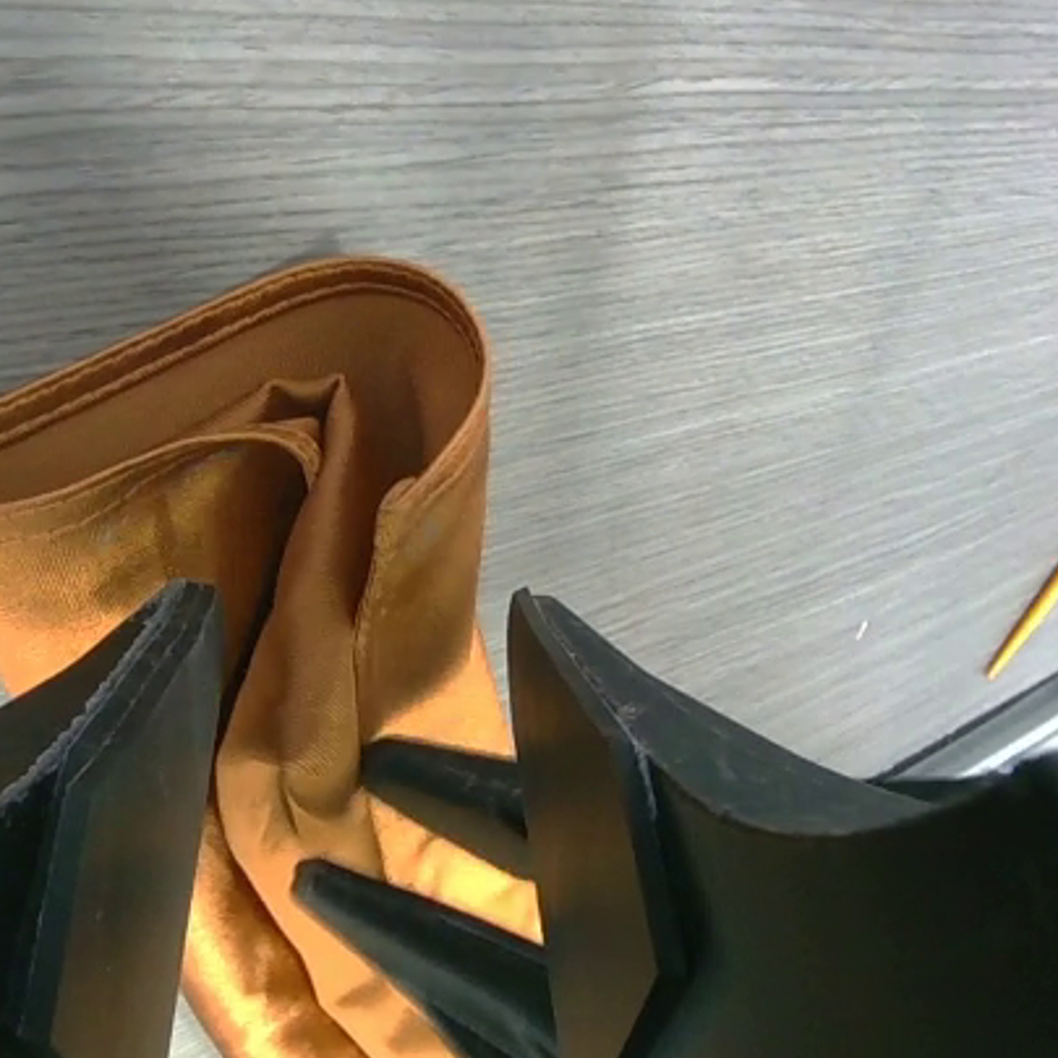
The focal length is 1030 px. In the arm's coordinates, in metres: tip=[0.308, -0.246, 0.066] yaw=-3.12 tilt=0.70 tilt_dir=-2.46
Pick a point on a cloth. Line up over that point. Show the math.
Cloth: at (280, 448)
Going straight down, the gripper lands at: (255, 513)
Error right in the picture ~ 0.005 m
Error up in the picture ~ 0.011 m
Picture right, in the arm's axes = (cos(yaw), sin(yaw)) = (cos(-3.12), sin(-3.12)) = (-1.000, -0.022)
Picture up, in the arm's axes = (-sin(yaw), cos(yaw)) = (0.022, -1.000)
Move = error right * picture right + error up * picture up = 0.005 * (-1.000, -0.022) + 0.011 * (0.022, -1.000) = (-0.005, -0.011) m
New position = tip + move = (0.308, -0.246) + (-0.005, -0.011) = (0.303, -0.257) m
Length of the move = sqrt((-0.005)**2 + (-0.011)**2) = 0.012 m
Lined up before moving (within 0.02 m)? 0.012 < 0.02, so yes
